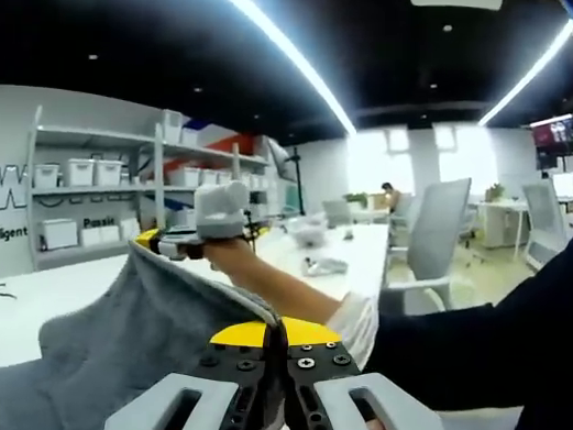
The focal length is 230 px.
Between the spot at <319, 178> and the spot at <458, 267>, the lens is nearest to the spot at <458, 267>.
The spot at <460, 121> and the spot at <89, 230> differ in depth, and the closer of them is the spot at <89, 230>.
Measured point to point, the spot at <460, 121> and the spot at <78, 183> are 7.01 meters apart.
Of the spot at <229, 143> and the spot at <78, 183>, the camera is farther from the spot at <229, 143>.
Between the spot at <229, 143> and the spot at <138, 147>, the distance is 2.20 meters.
